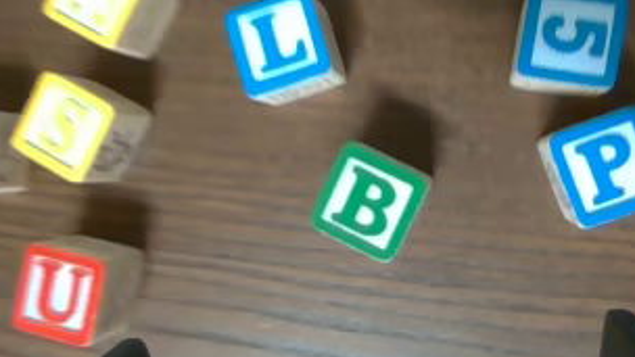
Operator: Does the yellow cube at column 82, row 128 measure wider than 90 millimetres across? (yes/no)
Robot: no
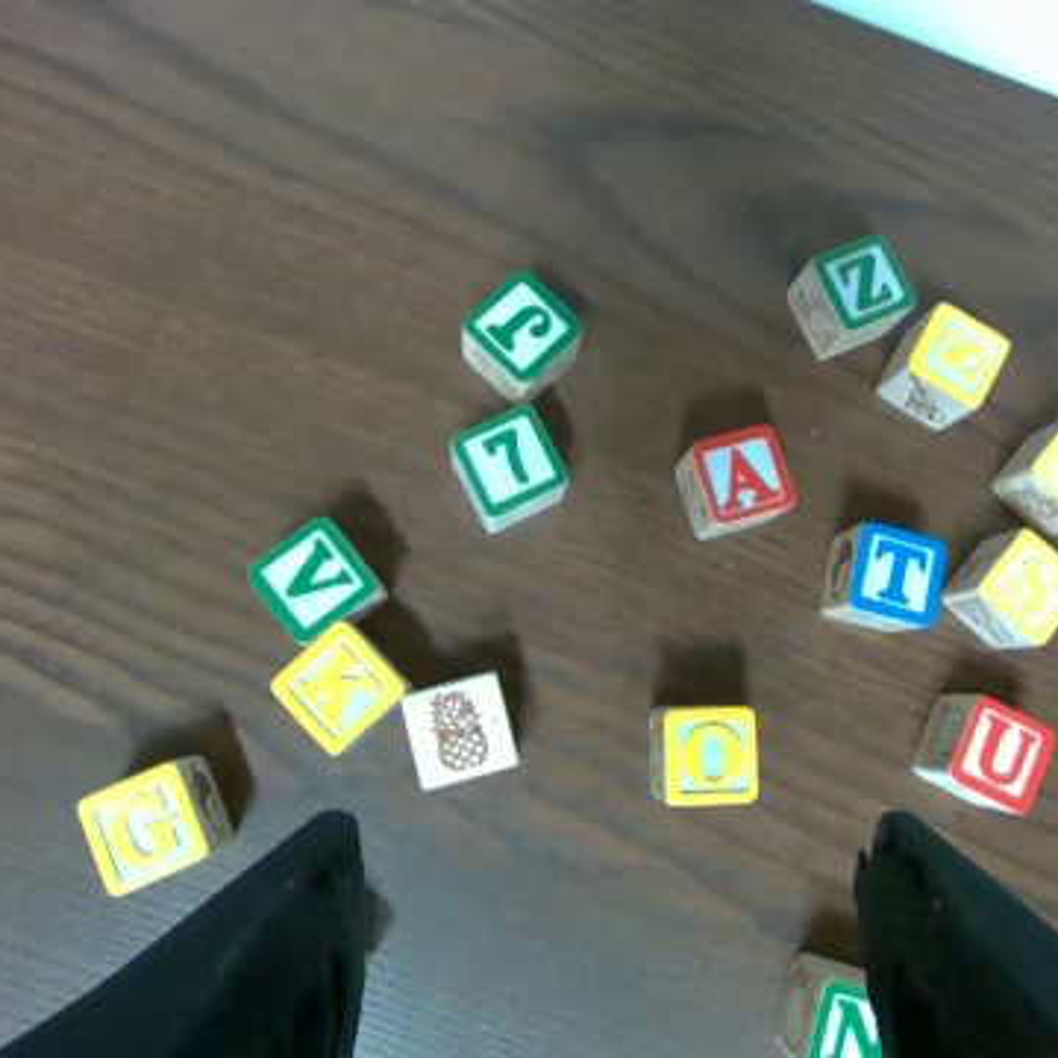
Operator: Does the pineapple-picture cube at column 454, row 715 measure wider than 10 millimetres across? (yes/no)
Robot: yes
